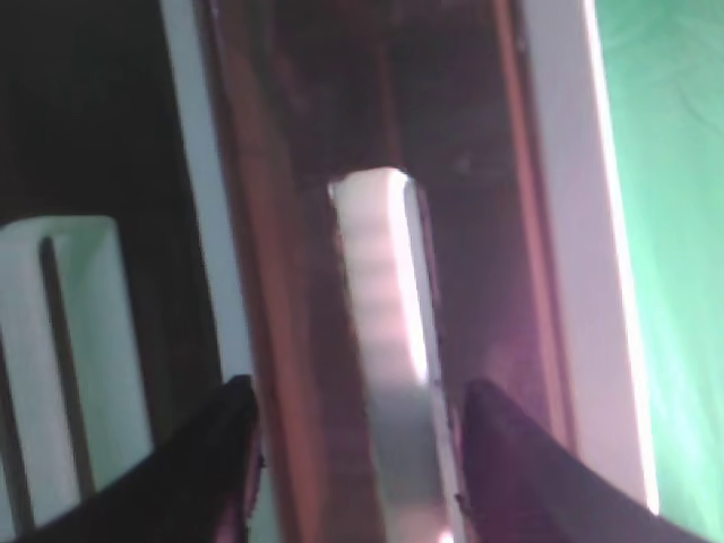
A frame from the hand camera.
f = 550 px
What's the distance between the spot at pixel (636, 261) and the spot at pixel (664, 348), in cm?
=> roughly 5.7 centimetres
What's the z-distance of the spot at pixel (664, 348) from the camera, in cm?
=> roughly 34.6 centimetres
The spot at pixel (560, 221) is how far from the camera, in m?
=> roughly 0.131 metres
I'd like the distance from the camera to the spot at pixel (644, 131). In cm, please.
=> roughly 33.2 centimetres
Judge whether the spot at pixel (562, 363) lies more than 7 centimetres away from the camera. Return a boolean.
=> true
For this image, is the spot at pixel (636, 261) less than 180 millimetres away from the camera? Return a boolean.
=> false
